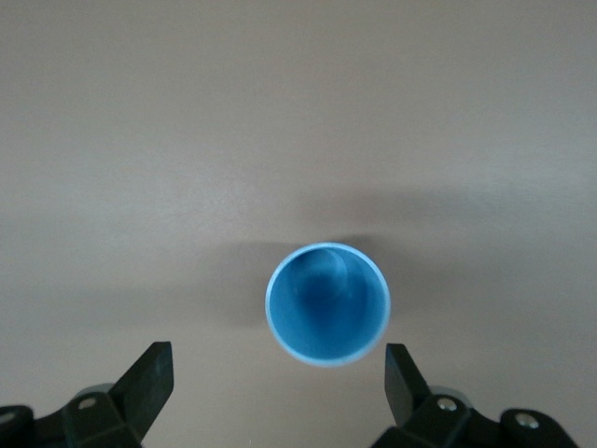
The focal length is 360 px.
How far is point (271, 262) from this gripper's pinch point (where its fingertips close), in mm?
162

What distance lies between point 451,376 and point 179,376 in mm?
249

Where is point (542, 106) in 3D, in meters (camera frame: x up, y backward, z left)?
(0.106, -0.314, -0.211)

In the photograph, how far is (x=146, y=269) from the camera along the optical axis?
0.322 metres

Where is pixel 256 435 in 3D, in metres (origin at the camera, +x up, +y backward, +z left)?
(-0.191, -0.331, 0.041)

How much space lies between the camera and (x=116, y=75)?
312mm

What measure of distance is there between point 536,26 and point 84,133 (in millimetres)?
405

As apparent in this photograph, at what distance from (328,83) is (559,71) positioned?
7.92 inches

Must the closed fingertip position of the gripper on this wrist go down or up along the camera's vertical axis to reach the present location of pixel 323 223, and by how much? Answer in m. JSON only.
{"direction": "up", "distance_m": 0.066}

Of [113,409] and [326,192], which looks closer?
[113,409]

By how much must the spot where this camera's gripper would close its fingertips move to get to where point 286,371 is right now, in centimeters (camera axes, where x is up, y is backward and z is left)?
(-6.8, -16.4, 0.3)

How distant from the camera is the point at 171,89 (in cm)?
31.3

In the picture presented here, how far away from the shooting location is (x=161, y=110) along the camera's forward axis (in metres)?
0.314

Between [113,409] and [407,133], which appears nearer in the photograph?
[113,409]

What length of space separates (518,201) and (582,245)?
7.2 cm

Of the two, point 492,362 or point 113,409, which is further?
point 492,362

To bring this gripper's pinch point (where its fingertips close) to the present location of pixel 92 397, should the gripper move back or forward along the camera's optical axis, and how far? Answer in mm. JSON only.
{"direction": "back", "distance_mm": 55}

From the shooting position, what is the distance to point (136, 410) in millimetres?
120

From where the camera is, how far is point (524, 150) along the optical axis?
317mm

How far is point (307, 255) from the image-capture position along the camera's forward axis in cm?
31.6

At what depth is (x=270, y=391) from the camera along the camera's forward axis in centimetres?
32.9

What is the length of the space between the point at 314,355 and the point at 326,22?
27.1 centimetres

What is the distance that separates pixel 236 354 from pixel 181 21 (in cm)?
29.7

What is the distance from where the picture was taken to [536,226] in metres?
0.321

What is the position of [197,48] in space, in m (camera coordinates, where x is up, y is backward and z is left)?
(0.156, -0.312, 0.090)
